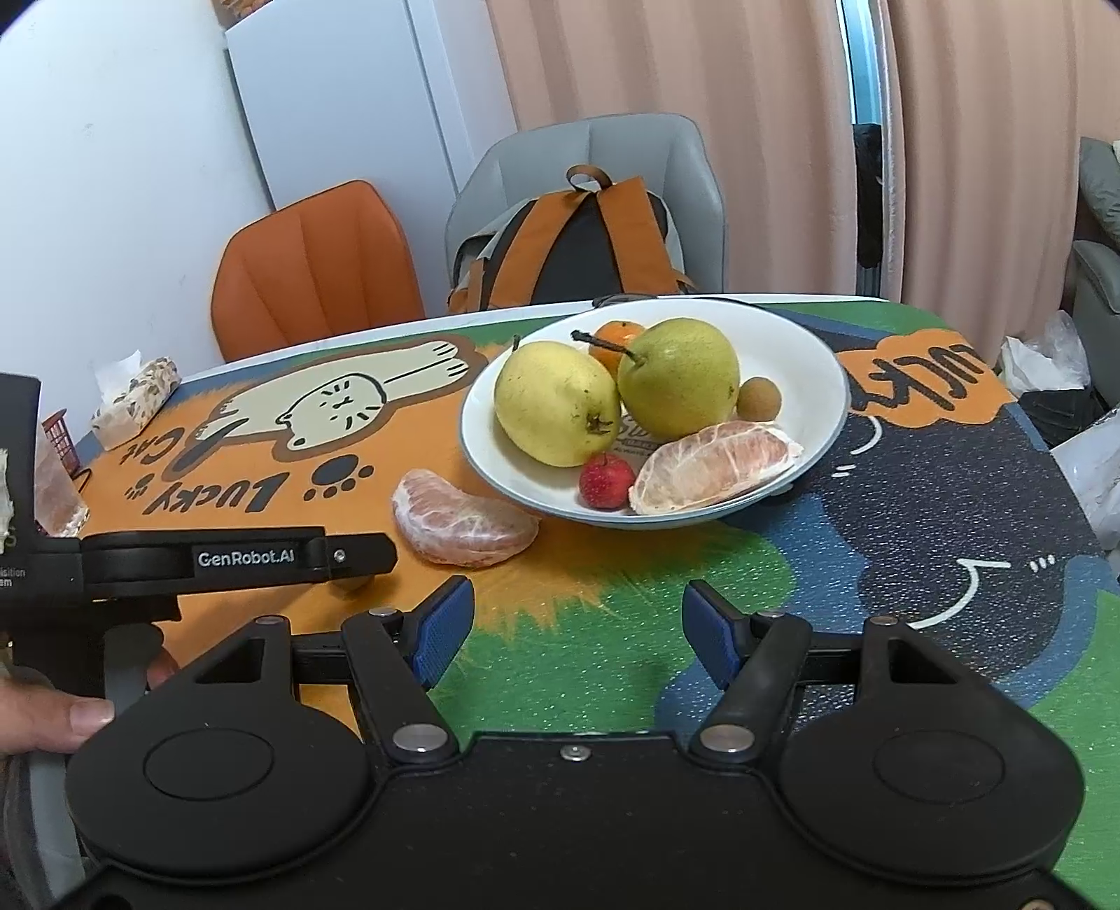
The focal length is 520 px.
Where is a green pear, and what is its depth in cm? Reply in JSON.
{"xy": [558, 409], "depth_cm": 24.0}
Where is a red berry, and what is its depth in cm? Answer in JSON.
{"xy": [608, 478], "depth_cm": 23.6}
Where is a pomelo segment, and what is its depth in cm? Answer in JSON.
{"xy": [717, 463], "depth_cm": 22.1}
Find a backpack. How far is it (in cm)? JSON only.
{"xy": [581, 241], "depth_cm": 67.4}
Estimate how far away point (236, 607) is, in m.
0.246
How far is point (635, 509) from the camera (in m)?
0.226
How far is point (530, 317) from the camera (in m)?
0.465
